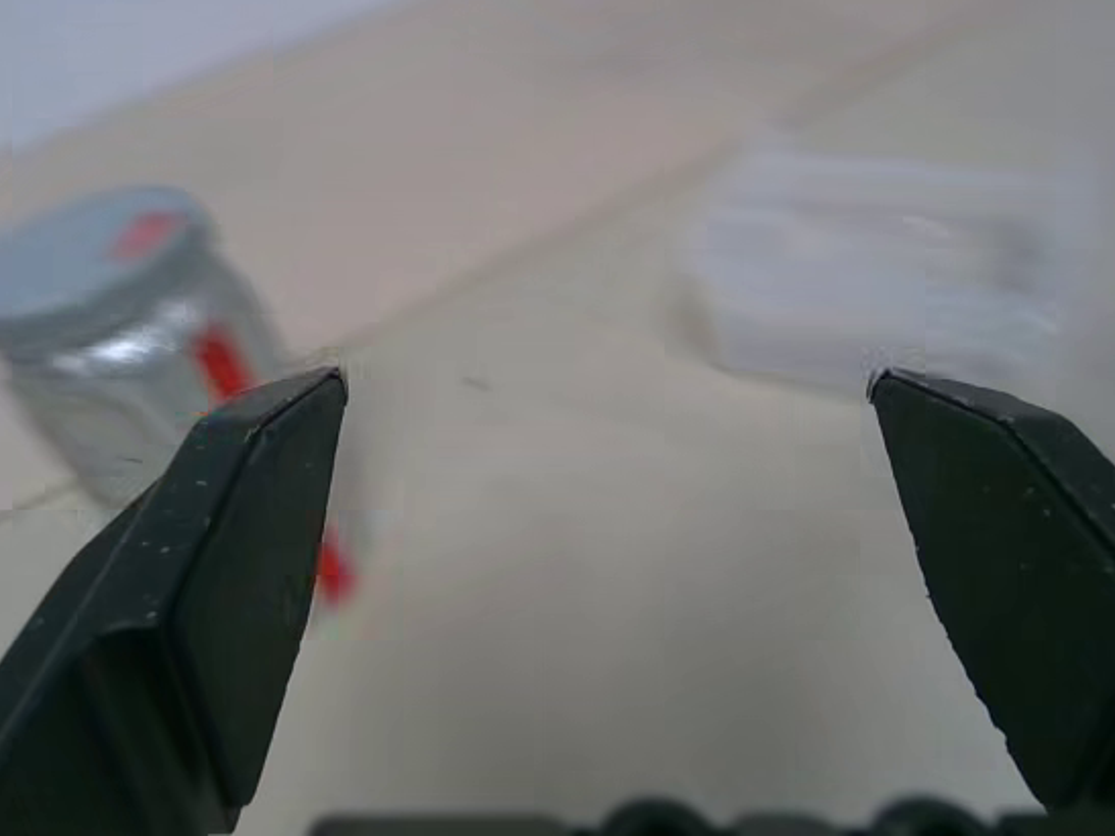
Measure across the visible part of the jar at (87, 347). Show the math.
Real size ≈ 5.0 cm
Edges: (17, 401), (217, 250)
Size in pixels = √((217 - 17)² + (401 - 250)²) = 251 px
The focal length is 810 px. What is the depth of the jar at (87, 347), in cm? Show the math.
Distance from the camera = focal length · real size / size in pixels = 810 · 5.0 / 251 = 16.1 cm
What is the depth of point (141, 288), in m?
0.16
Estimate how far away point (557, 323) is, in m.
0.28
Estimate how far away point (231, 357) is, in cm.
17.3
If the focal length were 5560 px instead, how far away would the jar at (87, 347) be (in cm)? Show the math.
Distance from the camera = focal length · real size / size in pixels = 5560 · 5.0 / 251 = 110.8 cm
